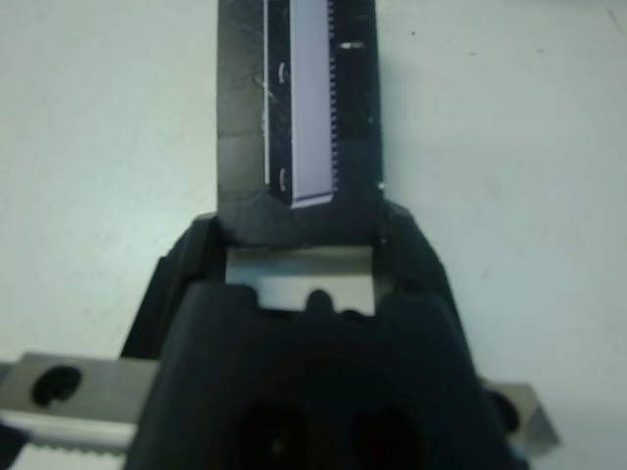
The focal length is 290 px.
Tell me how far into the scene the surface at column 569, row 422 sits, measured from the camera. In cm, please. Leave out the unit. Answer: 9.2
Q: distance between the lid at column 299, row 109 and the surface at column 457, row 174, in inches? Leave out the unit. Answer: 2.9
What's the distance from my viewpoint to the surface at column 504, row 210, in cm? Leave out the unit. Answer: 11.6
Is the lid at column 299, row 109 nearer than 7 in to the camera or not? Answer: yes
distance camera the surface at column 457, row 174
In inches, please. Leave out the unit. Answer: 4.8
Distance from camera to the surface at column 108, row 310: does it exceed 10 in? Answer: no
